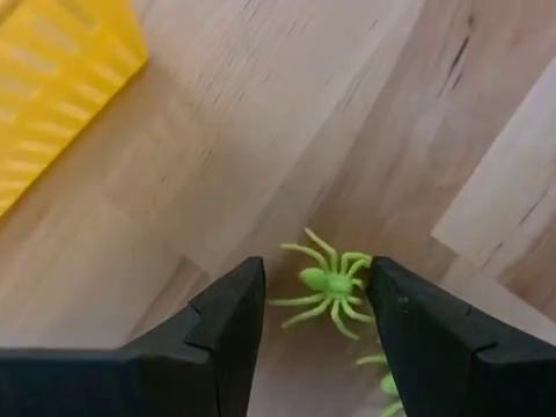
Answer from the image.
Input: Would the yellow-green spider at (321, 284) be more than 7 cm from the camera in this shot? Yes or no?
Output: Yes
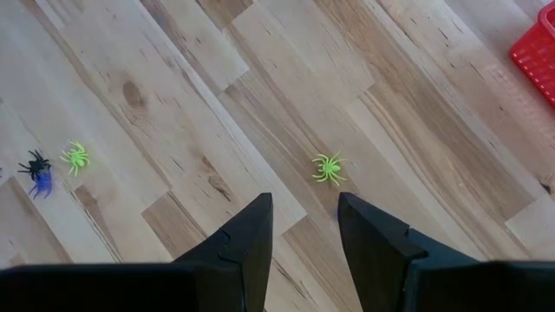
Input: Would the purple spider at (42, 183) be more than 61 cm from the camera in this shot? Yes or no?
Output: No
